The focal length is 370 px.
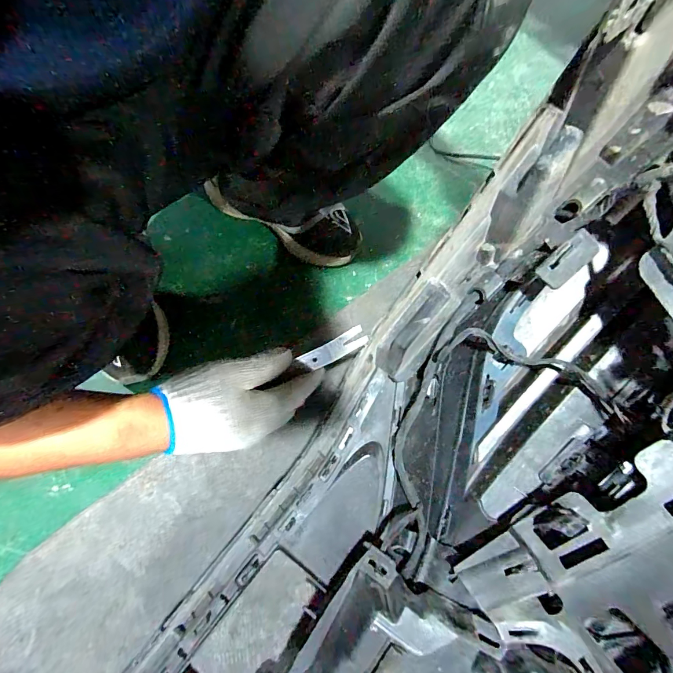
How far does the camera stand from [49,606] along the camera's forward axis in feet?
1.39

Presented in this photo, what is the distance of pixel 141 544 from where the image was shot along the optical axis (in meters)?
0.45

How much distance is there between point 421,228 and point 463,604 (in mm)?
538

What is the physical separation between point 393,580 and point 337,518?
0.272 ft

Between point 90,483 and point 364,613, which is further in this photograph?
point 90,483

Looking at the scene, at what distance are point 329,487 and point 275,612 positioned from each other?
16.8cm

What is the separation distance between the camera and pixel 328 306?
1.920 feet

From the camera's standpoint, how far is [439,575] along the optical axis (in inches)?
14.63

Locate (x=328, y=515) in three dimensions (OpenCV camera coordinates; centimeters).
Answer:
(-0.9, 20.1, 41.5)

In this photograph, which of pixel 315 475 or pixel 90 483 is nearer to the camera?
pixel 315 475

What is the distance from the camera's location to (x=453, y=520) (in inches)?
14.96

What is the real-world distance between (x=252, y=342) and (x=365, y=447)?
0.25 meters

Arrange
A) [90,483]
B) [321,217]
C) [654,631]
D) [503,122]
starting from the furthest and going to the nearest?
1. [503,122]
2. [321,217]
3. [90,483]
4. [654,631]

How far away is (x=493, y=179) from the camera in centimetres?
31.6

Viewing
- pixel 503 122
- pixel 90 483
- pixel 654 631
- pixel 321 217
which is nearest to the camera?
pixel 654 631

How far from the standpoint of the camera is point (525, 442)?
0.38 metres

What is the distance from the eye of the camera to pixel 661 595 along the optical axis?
0.31 metres

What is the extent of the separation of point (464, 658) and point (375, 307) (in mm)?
422

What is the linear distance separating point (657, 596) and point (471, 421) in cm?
19.6

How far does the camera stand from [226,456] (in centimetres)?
49.1

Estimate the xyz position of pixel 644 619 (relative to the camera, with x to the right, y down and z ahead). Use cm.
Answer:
(25.6, 23.5, 30.8)

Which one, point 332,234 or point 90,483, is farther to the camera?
point 332,234

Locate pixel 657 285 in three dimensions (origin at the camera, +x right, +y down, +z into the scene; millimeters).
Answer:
(254, -41, 293)
